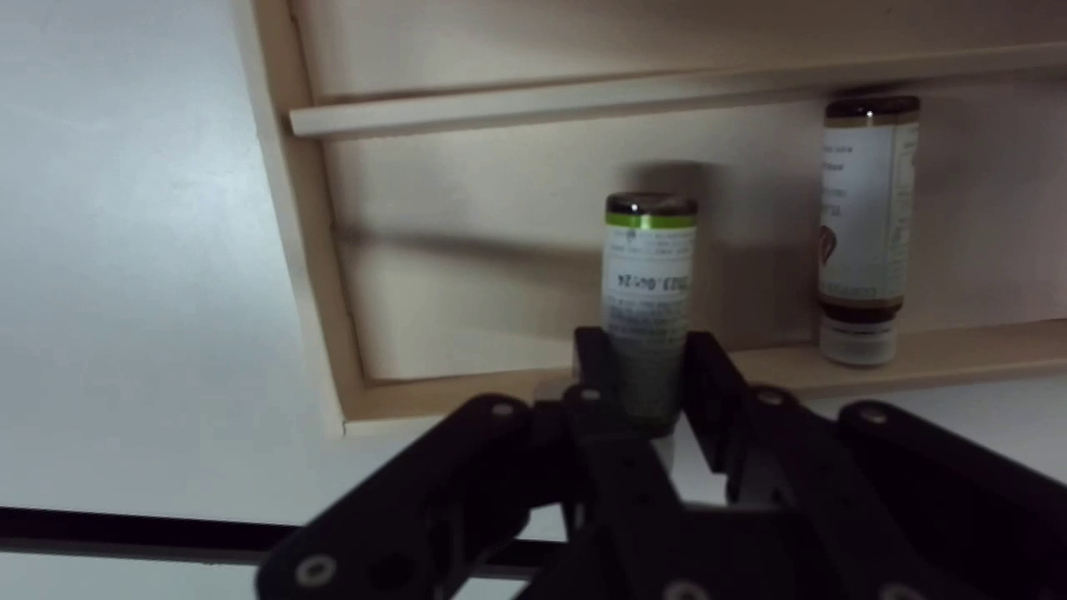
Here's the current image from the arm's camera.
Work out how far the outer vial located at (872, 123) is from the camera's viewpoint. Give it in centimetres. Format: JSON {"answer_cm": 16.6}
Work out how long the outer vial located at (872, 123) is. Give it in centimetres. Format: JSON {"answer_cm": 7.7}
